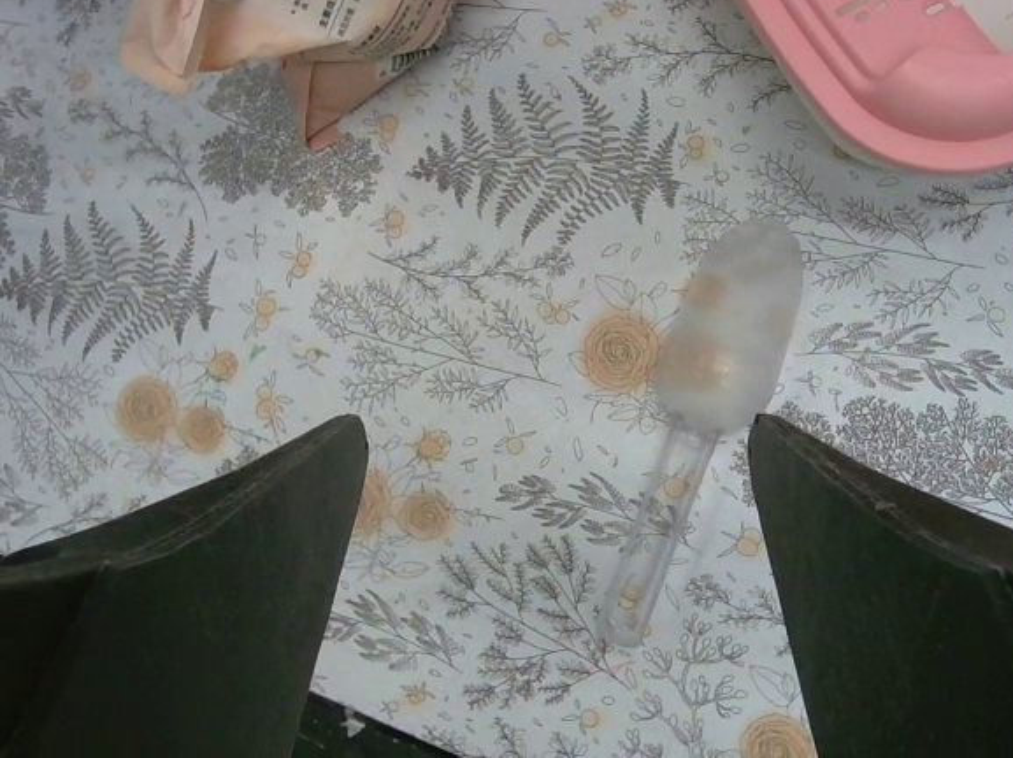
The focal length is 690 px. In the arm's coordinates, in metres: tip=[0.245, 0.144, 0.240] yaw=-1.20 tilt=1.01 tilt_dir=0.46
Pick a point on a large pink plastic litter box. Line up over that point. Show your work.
Large pink plastic litter box: pixel (890, 64)
Spot straight below the gripper: (626, 435)
Offset right in the picture ~ 0.116 m
Offset up in the picture ~ 0.148 m
Picture right, in the arm's axes = (cos(yaw), sin(yaw)) = (cos(-1.20), sin(-1.20)) = (0.362, -0.932)
Picture up, in the arm's axes = (-sin(yaw), cos(yaw)) = (0.932, 0.362)
Move = offset right * picture right + offset up * picture up = 0.116 * (0.362, -0.932) + 0.148 * (0.932, 0.362) = (0.180, -0.055) m
New position = tip + move = (0.245, 0.144) + (0.180, -0.055) = (0.425, 0.089) m
Length of the move = sqrt(0.180**2 + (-0.055)**2) = 0.188 m
Already lined up (within 0.02 m)? 0.188 >= 0.02, so no
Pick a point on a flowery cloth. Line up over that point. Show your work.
Flowery cloth: pixel (466, 276)
Spot straight below the gripper: (626, 435)
Offset right in the picture ~ -0.091 m
Offset up in the picture ~ 0.090 m
Picture right, in the arm's axes = (cos(yaw), sin(yaw)) = (cos(-1.20), sin(-1.20)) = (0.362, -0.932)
Picture up, in the arm's axes = (-sin(yaw), cos(yaw)) = (0.932, 0.362)
Move = offset right * picture right + offset up * picture up = -0.091 * (0.362, -0.932) + 0.090 * (0.932, 0.362) = (0.051, 0.117) m
New position = tip + move = (0.245, 0.144) + (0.051, 0.117) = (0.296, 0.261) m
Length of the move = sqrt(0.051**2 + 0.117**2) = 0.128 m
Already lined up (within 0.02 m)? 0.128 >= 0.02, so no
